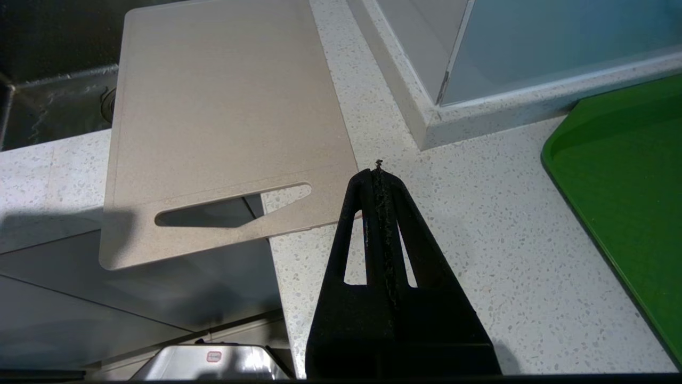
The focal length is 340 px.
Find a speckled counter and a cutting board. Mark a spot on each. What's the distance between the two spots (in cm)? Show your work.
Speckled counter: at (479, 223), depth ≈ 30.2 cm
Cutting board: at (224, 122), depth ≈ 36.4 cm
Offset in the image plane ≈ 26.7 cm
Depth offset = 36.4 - 30.2 = 6.2 cm
Straight-line distance = √(offset in the image plane² + depth offset²) = √(26.7² + 6.2²) = 27.4 cm
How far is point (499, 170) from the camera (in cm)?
32.8
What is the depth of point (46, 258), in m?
0.371
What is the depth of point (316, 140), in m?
0.351
